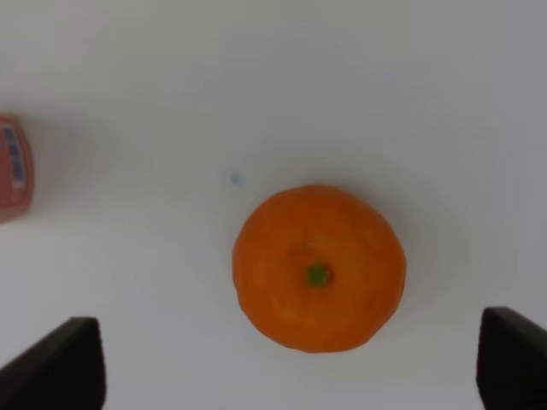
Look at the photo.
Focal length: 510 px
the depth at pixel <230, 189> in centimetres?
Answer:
The depth is 25.2 cm.
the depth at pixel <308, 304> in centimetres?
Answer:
The depth is 20.0 cm.
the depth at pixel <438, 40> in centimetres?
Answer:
The depth is 24.8 cm.
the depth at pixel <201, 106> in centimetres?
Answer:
The depth is 25.2 cm.
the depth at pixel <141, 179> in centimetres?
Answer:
The depth is 25.3 cm.
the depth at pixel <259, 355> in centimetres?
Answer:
The depth is 25.5 cm.
